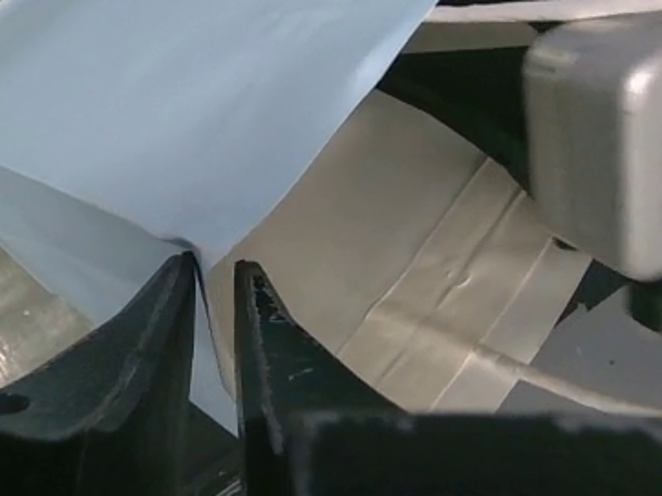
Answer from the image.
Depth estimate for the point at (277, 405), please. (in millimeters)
Maybe 76 millimeters.

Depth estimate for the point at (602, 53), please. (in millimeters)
Maybe 124 millimeters.

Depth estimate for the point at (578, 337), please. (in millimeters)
Maybe 597 millimeters.

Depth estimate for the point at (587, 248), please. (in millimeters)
Maybe 142 millimeters.

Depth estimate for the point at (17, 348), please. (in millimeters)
Maybe 384 millimeters.

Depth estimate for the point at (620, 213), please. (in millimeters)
Maybe 128 millimeters.

